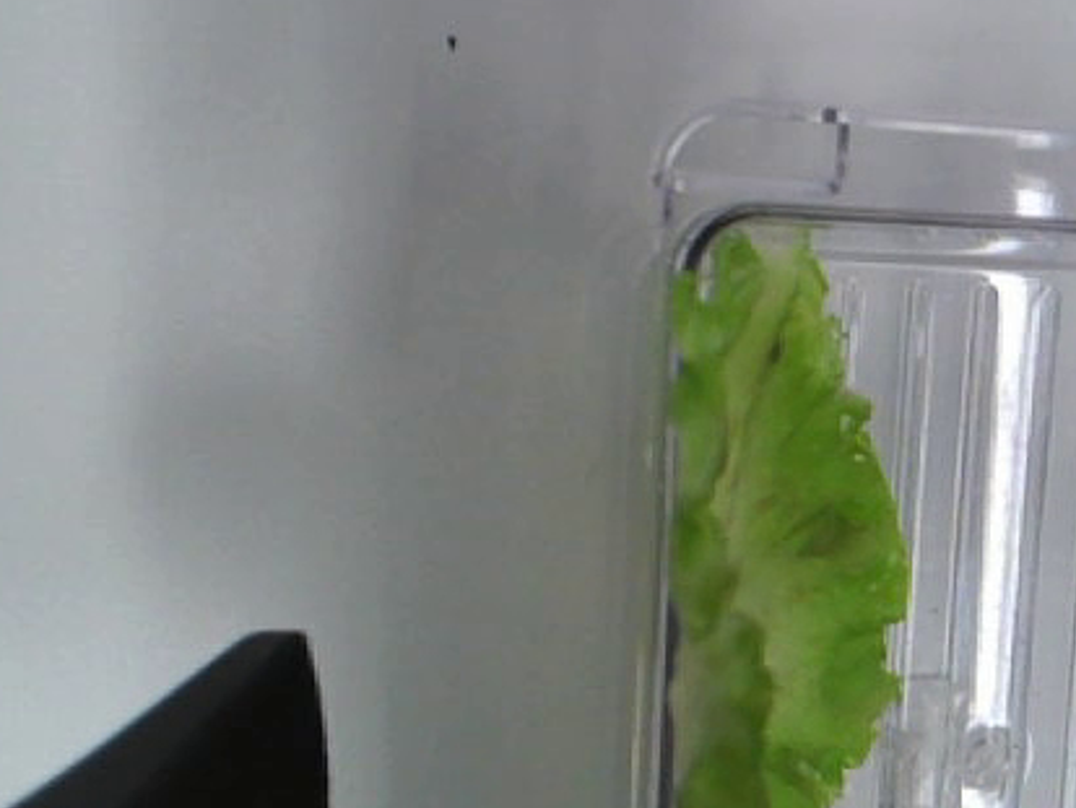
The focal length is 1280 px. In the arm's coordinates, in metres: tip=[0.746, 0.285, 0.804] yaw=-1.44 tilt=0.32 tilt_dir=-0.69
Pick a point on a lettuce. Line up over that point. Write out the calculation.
Lettuce: at (788, 552)
Where the gripper would land: (704, 716)
Gap right in the image ≈ 0.028 m
Gap up in the image ≈ -0.003 m
Image right, in the arm's axes = (cos(yaw), sin(yaw)) = (cos(-1.44), sin(-1.44)) = (0.130, -0.991)
Image up, in the arm's axes = (-sin(yaw), cos(yaw)) = (0.991, 0.130)
Move = gap right · image right + gap up · image up = 0.028 · (0.130, -0.991) + (-0.003) · (0.991, 0.130) = (0.001, -0.028) m
Goal = tip + move = (0.746, 0.285) + (0.001, -0.028) = (0.747, 0.257) m
Length of the move = √(0.001² + (-0.028)²) = 0.028 m
Lined up to begin with (within 0.02 m)? 0.028 ≥ 0.02, so no
